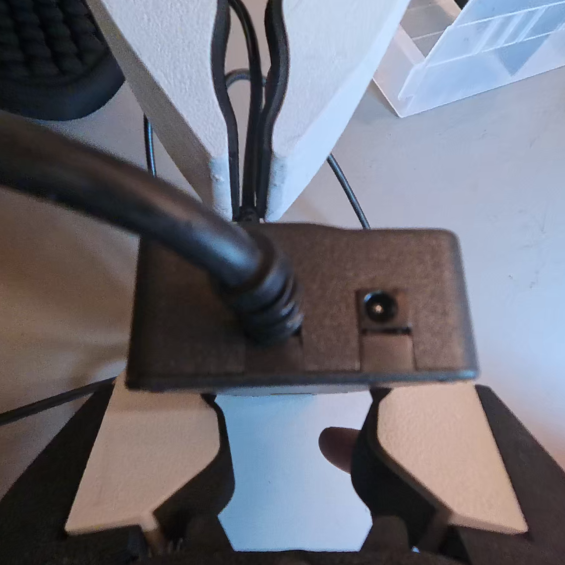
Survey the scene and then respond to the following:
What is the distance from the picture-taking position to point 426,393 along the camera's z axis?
0.270 feet

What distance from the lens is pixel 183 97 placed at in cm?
7.7

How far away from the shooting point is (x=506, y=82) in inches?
13.99

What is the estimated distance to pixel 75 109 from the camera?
266mm

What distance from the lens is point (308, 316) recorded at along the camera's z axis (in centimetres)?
4.6

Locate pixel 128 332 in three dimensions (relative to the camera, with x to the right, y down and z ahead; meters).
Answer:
(-0.091, 0.033, 0.210)

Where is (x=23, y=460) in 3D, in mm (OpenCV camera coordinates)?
(-132, 93, 174)

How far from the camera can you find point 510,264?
0.272 meters

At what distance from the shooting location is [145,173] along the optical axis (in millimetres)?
34

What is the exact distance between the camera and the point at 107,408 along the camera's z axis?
81mm

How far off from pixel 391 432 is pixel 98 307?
196 millimetres

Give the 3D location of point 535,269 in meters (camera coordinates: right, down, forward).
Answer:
(0.200, -0.007, 0.274)

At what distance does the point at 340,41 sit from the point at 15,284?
222 millimetres

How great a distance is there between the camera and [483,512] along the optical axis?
0.055 meters

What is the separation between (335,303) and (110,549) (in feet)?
0.175
